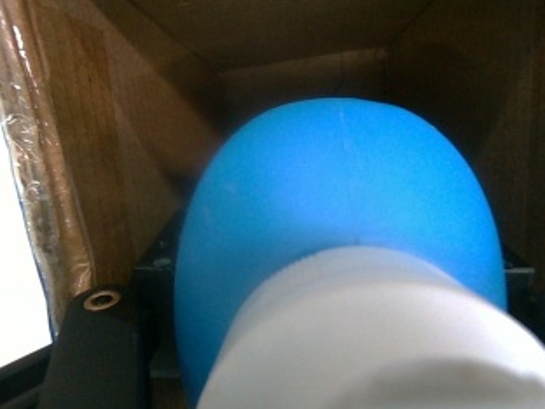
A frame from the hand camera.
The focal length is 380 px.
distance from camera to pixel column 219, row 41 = 14 cm
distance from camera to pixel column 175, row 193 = 11 cm
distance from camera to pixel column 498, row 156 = 10 cm
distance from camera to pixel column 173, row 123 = 12 cm
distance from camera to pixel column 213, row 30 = 13 cm
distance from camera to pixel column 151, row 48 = 10 cm
